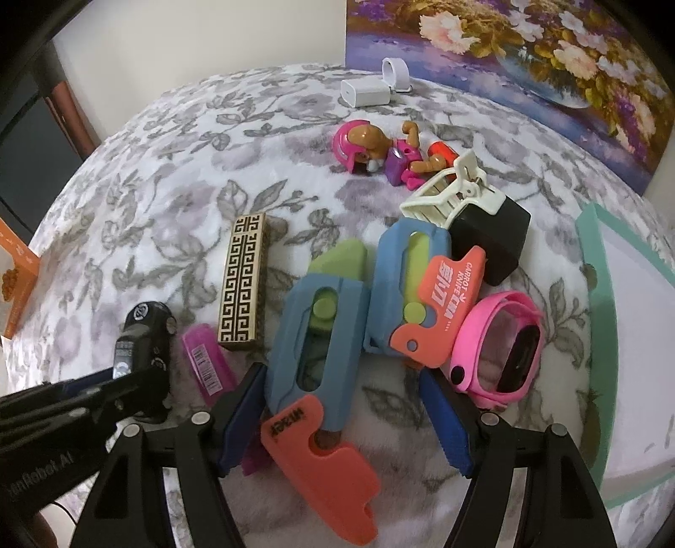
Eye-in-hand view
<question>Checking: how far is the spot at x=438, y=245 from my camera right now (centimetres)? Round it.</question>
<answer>I'd estimate 12cm.</answer>
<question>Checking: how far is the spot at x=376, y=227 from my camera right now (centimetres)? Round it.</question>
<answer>I'd estimate 15cm.</answer>
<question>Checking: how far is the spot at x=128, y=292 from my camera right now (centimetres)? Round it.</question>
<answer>I'd estimate 14cm.</answer>
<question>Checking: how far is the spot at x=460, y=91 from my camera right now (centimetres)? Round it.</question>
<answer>I'd estimate 26cm.</answer>
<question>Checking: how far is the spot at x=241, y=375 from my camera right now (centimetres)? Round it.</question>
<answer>I'd estimate 12cm.</answer>
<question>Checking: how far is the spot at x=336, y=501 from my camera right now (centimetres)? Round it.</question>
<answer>I'd estimate 8cm.</answer>
